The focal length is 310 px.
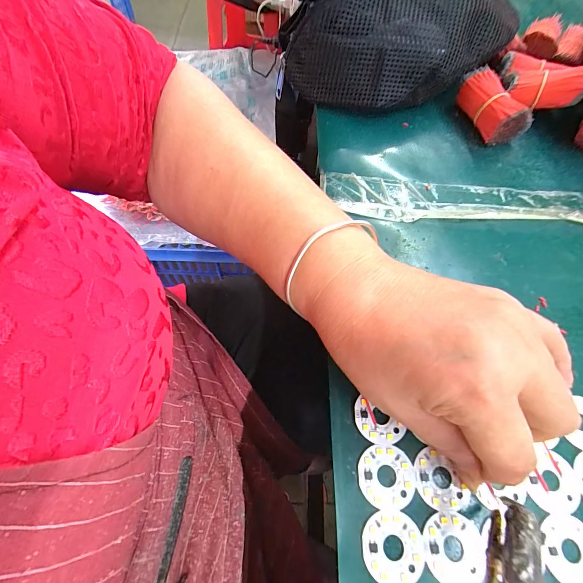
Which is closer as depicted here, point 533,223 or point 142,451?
point 142,451

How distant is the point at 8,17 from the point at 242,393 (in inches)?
10.27

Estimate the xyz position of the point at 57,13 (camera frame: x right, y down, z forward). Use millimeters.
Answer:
(-117, -139, 154)

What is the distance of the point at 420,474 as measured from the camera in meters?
0.17

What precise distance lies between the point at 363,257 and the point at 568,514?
0.18 metres

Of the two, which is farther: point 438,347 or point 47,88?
point 47,88

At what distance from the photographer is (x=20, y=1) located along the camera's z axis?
0.14 meters

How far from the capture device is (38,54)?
0.468ft

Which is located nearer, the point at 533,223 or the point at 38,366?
the point at 38,366

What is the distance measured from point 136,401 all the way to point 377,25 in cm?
34.6

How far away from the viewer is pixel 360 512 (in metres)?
0.16

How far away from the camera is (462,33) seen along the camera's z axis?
0.28m

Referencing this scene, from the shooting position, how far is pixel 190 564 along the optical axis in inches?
7.76

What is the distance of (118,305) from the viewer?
0.14 m

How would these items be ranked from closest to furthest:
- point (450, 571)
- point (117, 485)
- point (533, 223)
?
1. point (117, 485)
2. point (450, 571)
3. point (533, 223)

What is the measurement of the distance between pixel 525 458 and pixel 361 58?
12.55 inches

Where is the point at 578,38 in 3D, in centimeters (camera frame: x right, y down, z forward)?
(30.9, -27.3, 33.2)

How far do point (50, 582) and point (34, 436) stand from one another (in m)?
0.05

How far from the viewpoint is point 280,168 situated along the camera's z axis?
0.653ft

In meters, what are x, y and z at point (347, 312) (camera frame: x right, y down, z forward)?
(0.028, 0.010, 0.155)

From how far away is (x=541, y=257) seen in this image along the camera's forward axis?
242 mm

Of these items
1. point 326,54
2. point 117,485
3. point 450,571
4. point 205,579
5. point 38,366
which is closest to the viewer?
point 38,366

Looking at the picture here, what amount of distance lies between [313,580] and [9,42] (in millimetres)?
389
